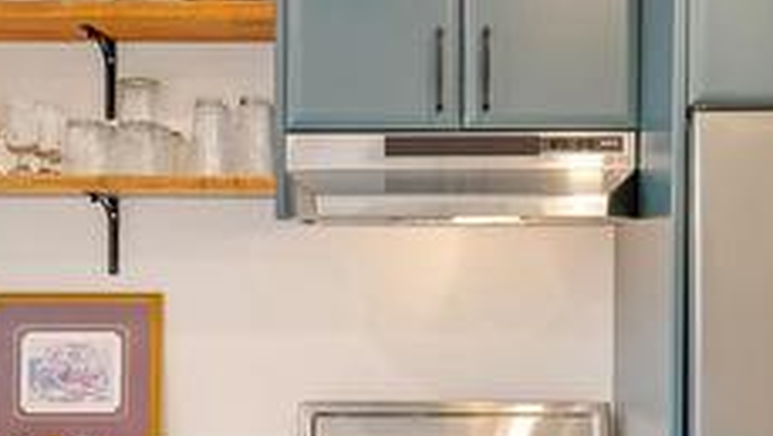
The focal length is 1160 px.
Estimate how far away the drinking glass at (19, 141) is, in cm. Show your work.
Edge pixels: (24, 102), (17, 170)
Actual size ≈ 14.3 cm
Size in the image = sqrt((24 - 17)^2 + (170 - 102)^2) = 68 px
Depth = focal length * actual size / size in the image = 1160 * 14.3 / 68 = 243.9 cm
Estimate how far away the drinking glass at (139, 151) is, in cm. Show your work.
Edge pixels: (111, 151), (175, 151)
Actual size ≈ 13.2 cm
Size in the image = 175 - 111 = 64 px
Depth = focal length * actual size / size in the image = 1160 * 13.2 / 64 = 239.2 cm
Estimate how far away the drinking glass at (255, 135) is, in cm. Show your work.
Edge pixels: (255, 97), (254, 175)
Actual size ≈ 16.0 cm
Size in the image = sqrt((255 - 254)^2 + (175 - 97)^2) = 78 px
Depth = focal length * actual size / size in the image = 1160 * 16.0 / 78 = 237.9 cm
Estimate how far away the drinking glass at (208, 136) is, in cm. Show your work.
Edge pixels: (211, 97), (211, 176)
Actual size ≈ 16.2 cm
Size in the image = 176 - 97 = 79 px
Depth = focal length * actual size / size in the image = 1160 * 16.2 / 79 = 237.9 cm
